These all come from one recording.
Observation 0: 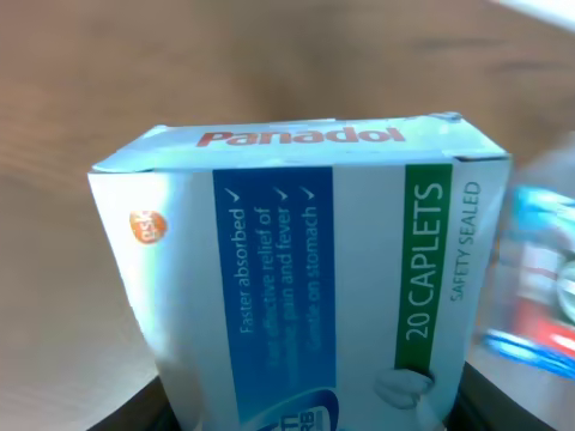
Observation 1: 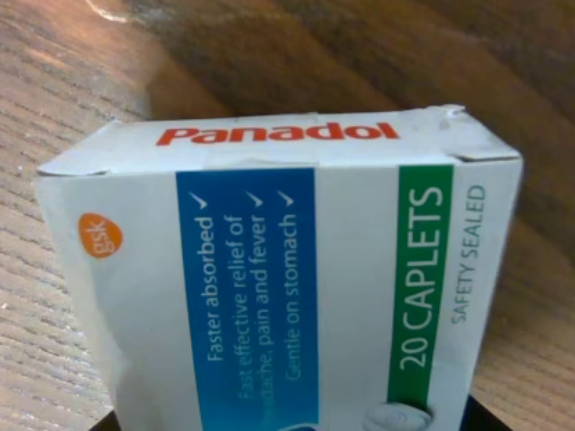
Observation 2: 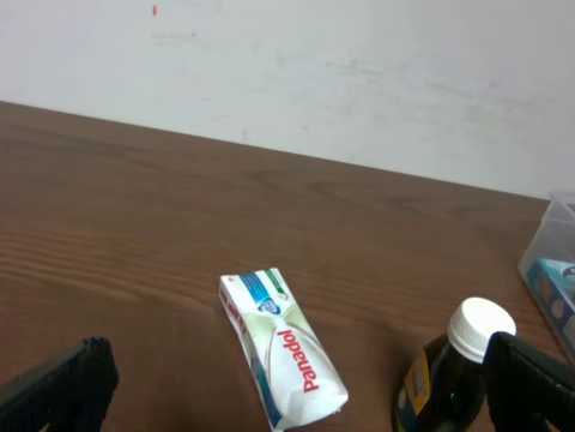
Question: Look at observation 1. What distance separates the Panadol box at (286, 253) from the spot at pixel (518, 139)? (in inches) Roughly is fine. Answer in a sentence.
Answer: The distance separating the Panadol box at (286, 253) and the spot at pixel (518, 139) is roughly 2 inches.

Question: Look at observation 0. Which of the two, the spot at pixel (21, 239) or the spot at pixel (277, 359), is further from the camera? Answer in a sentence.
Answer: Of the spot at pixel (21, 239) and the spot at pixel (277, 359), the one sitting further away is the spot at pixel (21, 239).

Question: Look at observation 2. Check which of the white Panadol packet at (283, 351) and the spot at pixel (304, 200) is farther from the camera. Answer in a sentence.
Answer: From the camera's viewpoint, the farther of the white Panadol packet at (283, 351) and the spot at pixel (304, 200) is the spot at pixel (304, 200).

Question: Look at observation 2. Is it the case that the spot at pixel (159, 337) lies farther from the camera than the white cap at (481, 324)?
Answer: yep

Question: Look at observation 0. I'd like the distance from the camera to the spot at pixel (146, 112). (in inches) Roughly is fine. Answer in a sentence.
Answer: Measured from the camera, the spot at pixel (146, 112) is 15 inches away.

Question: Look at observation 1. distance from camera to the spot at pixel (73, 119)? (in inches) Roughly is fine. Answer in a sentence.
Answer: The z-distance from the camera to the spot at pixel (73, 119) is 3 inches.

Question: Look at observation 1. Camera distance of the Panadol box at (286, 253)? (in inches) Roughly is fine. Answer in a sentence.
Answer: The Panadol box at (286, 253) lies at roughly 2 inches from the camera.

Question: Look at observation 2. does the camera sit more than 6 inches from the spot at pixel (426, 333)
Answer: yep

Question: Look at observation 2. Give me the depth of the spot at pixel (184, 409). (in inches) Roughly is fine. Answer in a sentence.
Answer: The spot at pixel (184, 409) sits 10 inches from the camera.

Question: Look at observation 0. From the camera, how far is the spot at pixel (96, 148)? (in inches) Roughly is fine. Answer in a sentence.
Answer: As far as I can tell, the spot at pixel (96, 148) is 14 inches from the camera.

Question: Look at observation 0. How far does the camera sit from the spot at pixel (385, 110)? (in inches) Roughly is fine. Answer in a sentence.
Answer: Looking through the camera, the spot at pixel (385, 110) is about 16 inches away.

